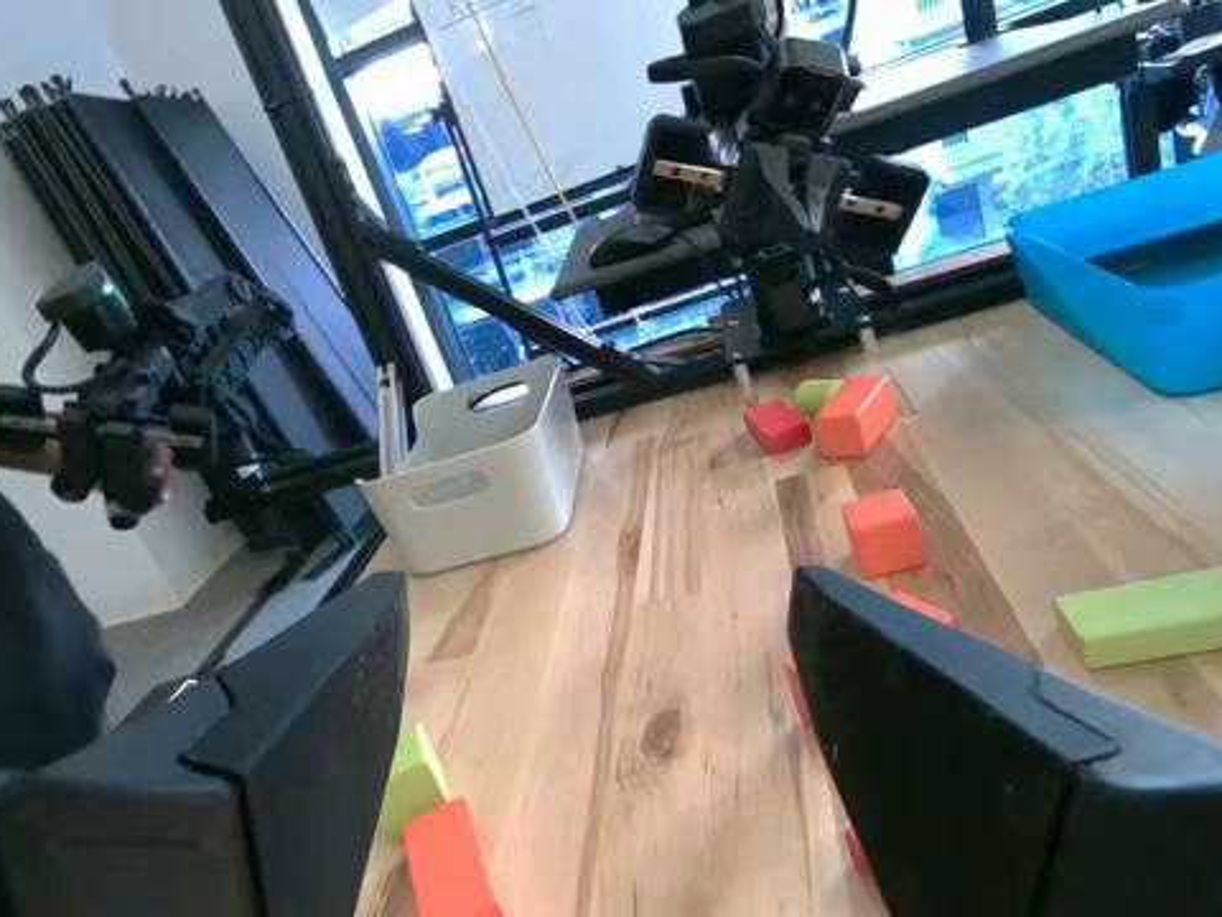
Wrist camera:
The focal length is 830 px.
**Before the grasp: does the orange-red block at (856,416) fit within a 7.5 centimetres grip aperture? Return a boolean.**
true

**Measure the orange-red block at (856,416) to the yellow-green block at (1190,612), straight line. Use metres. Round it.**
0.24

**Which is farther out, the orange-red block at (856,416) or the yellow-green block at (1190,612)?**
orange-red block

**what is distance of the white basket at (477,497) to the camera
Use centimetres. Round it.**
56

